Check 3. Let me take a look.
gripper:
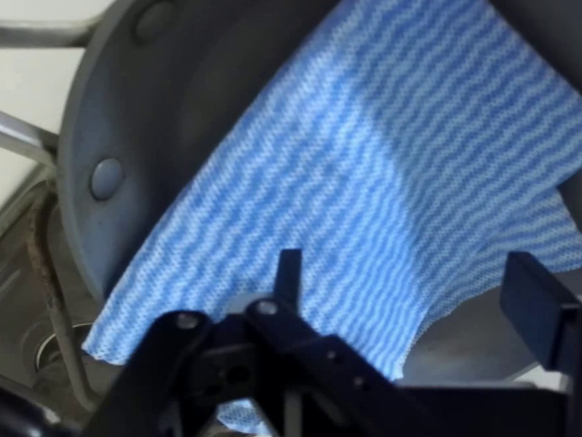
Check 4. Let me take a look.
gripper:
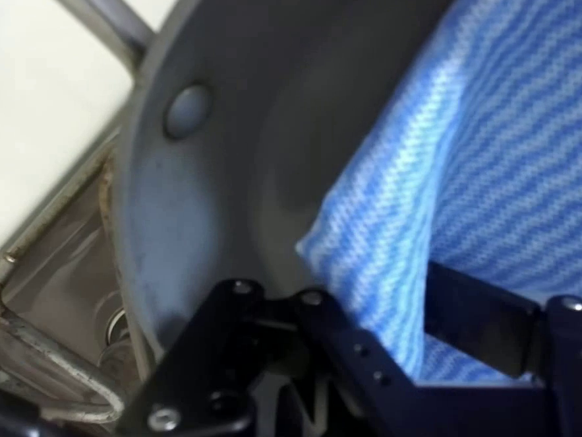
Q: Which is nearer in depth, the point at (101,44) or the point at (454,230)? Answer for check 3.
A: the point at (101,44)
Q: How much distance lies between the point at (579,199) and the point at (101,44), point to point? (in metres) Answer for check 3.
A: roughly 0.18 m
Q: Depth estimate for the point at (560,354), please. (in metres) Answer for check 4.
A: roughly 0.09 m
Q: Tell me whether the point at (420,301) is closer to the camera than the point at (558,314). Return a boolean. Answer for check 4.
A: false
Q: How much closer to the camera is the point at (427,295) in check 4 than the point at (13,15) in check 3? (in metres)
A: 0.04 m
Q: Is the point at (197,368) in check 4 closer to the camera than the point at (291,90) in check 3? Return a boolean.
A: true
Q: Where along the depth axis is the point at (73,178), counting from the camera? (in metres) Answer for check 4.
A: roughly 0.21 m
